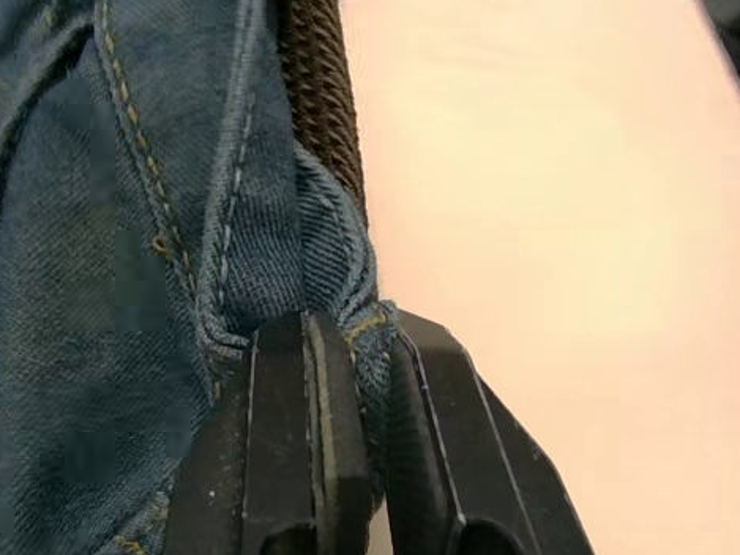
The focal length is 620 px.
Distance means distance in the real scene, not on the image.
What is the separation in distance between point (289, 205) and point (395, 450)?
4.6 cm

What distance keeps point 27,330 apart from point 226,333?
0.128ft

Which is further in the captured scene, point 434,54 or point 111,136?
point 434,54

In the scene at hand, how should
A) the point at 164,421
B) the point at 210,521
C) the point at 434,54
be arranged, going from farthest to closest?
1. the point at 434,54
2. the point at 164,421
3. the point at 210,521

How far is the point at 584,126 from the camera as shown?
227mm

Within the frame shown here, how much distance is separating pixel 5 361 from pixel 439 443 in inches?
3.12

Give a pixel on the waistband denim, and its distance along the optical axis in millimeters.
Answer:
(340, 267), 101 millimeters

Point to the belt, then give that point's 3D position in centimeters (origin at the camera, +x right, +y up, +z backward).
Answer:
[317,70], at (-1.0, 4.1, -12.3)

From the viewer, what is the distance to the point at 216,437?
6.6 centimetres

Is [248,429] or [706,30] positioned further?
[706,30]

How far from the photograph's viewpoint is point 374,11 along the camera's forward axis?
0.236 m

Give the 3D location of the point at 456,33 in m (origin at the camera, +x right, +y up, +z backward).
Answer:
(0.032, 0.090, -0.238)

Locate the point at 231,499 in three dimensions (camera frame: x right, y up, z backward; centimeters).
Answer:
(-1.4, -2.2, -6.0)

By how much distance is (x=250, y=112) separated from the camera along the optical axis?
4.17 inches

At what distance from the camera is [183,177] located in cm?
10.8

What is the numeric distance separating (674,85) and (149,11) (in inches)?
7.83

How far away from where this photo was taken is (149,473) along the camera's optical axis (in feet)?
0.317

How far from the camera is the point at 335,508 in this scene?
62 millimetres

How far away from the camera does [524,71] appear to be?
23.5cm
